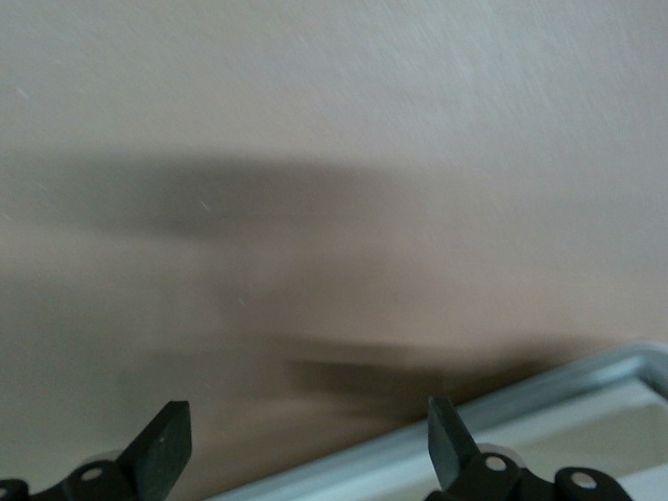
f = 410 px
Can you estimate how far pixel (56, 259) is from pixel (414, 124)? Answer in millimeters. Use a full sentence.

The straight-line distance between pixel (414, 124) and pixel (56, 259) is 164 mm.

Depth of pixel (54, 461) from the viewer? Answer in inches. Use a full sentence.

From the lens, pixel (54, 461) is about 8.5 in away.

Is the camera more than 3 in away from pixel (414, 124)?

yes

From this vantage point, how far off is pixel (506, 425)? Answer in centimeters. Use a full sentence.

Pixel (506, 425) appears at a camera distance of 17.8 cm.

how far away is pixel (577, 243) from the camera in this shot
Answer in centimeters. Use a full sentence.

The camera is separated from pixel (577, 243) by 16.9 cm.

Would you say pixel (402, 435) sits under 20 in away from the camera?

yes

